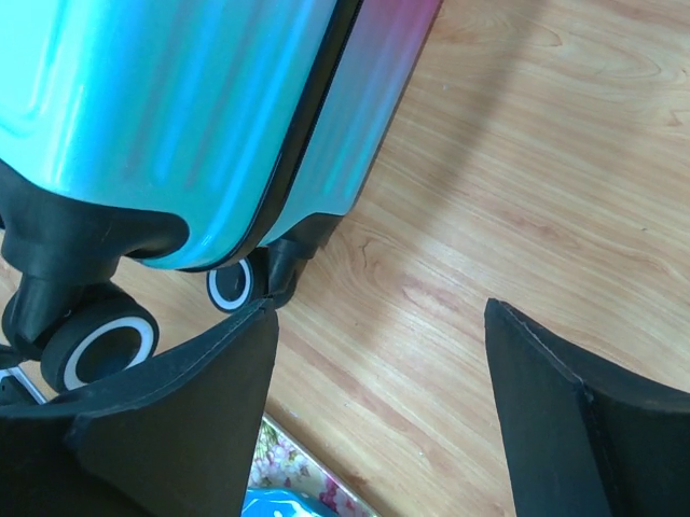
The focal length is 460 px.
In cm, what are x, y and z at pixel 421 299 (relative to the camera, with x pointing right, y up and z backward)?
(5.7, -3.1, -33.8)

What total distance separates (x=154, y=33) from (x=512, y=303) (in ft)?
0.826

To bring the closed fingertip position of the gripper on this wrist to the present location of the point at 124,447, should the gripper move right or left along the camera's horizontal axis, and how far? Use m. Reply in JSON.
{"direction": "left", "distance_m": 0.035}

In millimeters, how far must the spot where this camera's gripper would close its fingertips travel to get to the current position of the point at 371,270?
210

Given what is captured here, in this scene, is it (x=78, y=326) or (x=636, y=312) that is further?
(x=636, y=312)

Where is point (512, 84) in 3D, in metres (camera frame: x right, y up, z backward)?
(0.115, 0.119, -0.305)

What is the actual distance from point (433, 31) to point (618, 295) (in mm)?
225

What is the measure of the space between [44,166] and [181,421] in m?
0.142

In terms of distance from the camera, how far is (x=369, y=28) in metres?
0.266

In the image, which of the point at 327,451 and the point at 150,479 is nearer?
the point at 150,479

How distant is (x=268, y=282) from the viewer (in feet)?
1.184

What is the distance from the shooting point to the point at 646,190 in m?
0.264

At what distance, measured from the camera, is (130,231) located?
20.7cm

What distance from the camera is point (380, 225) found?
14.00 inches

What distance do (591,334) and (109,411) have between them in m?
0.287

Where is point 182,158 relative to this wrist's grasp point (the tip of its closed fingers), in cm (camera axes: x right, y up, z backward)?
(-7.5, 6.0, -5.6)

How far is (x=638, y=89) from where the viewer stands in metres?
0.267

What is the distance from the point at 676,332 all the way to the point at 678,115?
0.128 m

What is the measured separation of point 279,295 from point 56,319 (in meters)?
0.181

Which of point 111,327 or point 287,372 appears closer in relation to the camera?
point 111,327

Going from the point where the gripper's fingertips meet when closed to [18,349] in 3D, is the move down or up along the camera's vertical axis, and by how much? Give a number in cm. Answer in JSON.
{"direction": "down", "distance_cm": 2.6}

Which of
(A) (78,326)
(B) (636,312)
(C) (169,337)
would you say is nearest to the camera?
(A) (78,326)

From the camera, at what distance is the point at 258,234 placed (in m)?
0.267

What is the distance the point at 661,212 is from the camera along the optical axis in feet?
0.854

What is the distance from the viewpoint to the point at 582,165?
0.282 m

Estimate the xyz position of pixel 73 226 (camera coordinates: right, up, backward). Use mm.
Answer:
(-107, 13, -192)

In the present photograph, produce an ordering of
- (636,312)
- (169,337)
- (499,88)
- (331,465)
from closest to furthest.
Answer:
(636,312) < (499,88) < (331,465) < (169,337)
